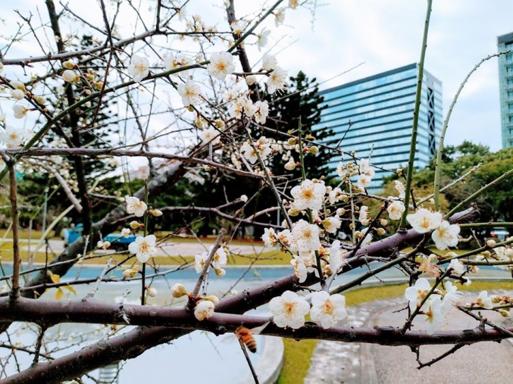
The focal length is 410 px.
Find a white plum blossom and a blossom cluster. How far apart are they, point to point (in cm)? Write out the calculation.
White plum blossom: at (328, 309), depth ≈ 26.8 cm
Blossom cluster: at (300, 308), depth ≈ 26.5 cm
Offset in the image plane ≈ 1.8 cm
Depth offset = 26.8 − 26.5 = 0.3 cm
Straight-line distance = √(offset in the image plane² + depth offset²) = √(1.8² + 0.3²) = 1.8 cm
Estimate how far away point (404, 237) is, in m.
0.331
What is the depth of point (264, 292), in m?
0.307
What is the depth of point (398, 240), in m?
0.332
